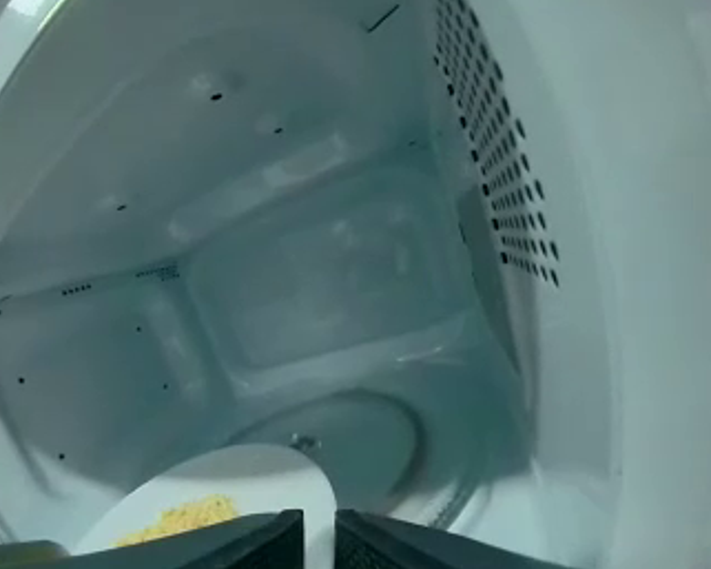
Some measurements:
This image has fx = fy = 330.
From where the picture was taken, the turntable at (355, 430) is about 215 millimeters away.
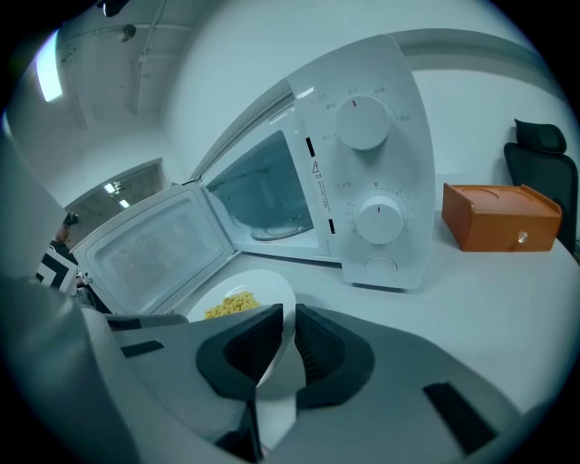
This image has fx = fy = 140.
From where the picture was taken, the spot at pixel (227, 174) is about 295 millimeters away.
